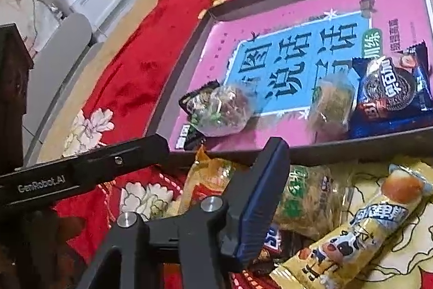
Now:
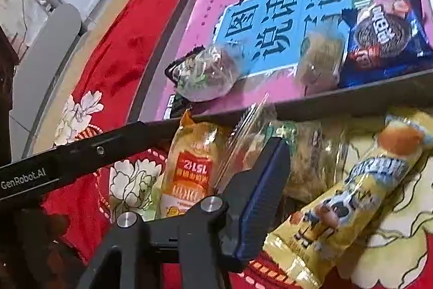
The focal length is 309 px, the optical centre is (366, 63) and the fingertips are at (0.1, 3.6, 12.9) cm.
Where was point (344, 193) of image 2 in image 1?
[349, 234]
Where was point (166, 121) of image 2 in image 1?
[180, 151]
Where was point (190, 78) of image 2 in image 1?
[205, 113]
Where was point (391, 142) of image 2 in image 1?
[394, 190]
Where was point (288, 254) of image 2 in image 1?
[295, 285]
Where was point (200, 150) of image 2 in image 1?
[215, 184]
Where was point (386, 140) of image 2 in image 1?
[389, 187]
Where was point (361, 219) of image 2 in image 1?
[363, 257]
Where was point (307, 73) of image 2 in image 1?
[318, 121]
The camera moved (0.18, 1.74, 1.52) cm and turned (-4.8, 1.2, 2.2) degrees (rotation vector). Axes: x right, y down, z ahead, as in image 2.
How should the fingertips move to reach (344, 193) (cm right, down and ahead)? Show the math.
Match in image 1: (349, 234)
Lens distortion: too large to triangulate
Depth ≈ 14.4 cm
Right of the camera ≈ -1.1 cm
Down from the camera ≈ 6.5 cm
From the fingertips = (right, down, depth) - fingertips = (-1.1, 6.5, 14.4) - (0.1, 3.6, 12.9) = (-1.2, 2.9, 1.5) cm
If I closed now, would that point be between the fingertips? no
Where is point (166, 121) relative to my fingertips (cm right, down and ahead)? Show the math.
Match in image 1: (180, 151)
Lens distortion: too large to triangulate
Depth ≈ 20.9 cm
Right of the camera ≈ -16.3 cm
Down from the camera ≈ 4.7 cm
From the fingertips = (right, down, depth) - fingertips = (-16.3, 4.7, 20.9) - (0.1, 3.6, 12.9) = (-16.4, 1.1, 8.0) cm
If I closed now, would that point be between the fingertips? no
